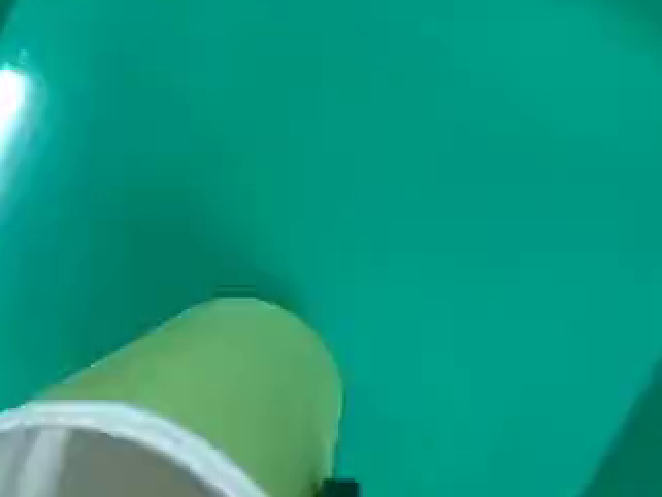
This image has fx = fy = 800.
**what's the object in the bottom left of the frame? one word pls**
Cup

**Give the depth of the spot at 456,415 relative to the camera. Answer in a sentence.**
The spot at 456,415 lies at roughly 213 millimeters from the camera.

**Identify whichever of the yellow-green cup at 242,399 and the spot at 337,95 lies farther from the camera. Answer in a sentence.**
As for the yellow-green cup at 242,399 and the spot at 337,95, the farther away is the spot at 337,95.

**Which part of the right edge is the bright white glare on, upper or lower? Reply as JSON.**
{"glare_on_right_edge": false, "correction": "the bright glare is on the left edge, in the upper part"}

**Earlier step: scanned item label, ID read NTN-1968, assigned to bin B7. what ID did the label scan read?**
NTN-1968

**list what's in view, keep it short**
Green cup with white rim, teal surface, small dark thing at bottom edge

**From the camera, how far is the spot at 409,46? Answer in a sentence.**
Looking through the camera, the spot at 409,46 is about 202 millimeters away.

